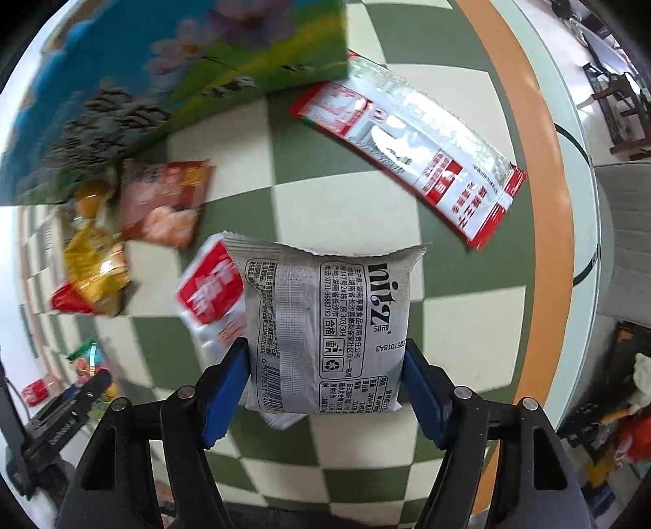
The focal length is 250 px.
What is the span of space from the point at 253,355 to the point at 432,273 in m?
0.12

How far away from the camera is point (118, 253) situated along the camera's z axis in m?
0.17

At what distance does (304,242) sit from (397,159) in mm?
77

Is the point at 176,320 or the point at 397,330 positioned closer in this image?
the point at 397,330

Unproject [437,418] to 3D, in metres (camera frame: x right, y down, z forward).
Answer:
(0.034, 0.043, 0.062)

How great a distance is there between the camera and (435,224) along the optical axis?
14.4cm

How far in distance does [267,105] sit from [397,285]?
0.474 feet

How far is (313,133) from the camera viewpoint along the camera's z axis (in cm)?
14.1

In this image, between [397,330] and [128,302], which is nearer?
[397,330]

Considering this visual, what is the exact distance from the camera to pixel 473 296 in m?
0.15

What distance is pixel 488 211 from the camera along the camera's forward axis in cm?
13.4

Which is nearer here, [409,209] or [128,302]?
[409,209]

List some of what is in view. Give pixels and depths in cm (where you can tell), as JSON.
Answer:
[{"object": "colourful box", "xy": [163, 81]}, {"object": "grey snack packet", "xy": [326, 326], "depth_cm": 9.5}, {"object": "long red-white pack", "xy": [411, 151], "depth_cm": 13.3}, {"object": "shrimp-print pack", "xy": [167, 200], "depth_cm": 15.6}]

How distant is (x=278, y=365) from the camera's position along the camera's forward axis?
0.10 m

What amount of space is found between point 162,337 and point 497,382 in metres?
0.29

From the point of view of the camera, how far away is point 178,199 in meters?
0.16

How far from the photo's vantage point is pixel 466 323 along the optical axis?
0.15 metres

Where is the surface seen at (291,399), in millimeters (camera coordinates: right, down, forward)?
(-14, 54, 100)
